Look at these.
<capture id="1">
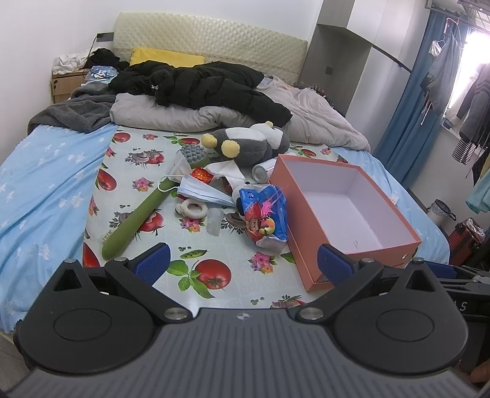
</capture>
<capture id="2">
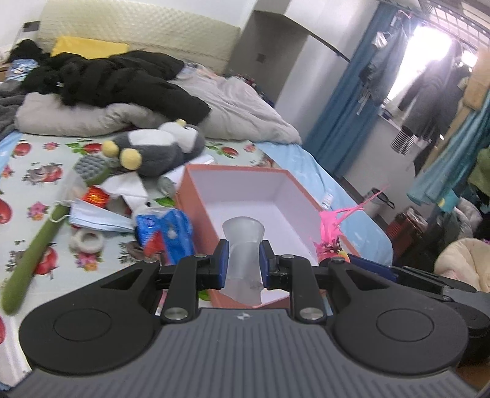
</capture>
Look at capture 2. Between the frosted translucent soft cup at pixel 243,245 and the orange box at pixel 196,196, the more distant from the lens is the orange box.
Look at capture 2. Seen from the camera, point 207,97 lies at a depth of 101.5 cm.
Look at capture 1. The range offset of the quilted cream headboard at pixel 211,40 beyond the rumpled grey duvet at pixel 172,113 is 89.1 cm.
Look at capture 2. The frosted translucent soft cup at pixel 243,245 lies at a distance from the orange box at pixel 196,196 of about 30.8 cm.
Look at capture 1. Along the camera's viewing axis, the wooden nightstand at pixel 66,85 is 126.7 cm out.
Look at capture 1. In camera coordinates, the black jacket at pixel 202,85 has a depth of 87.6 cm.
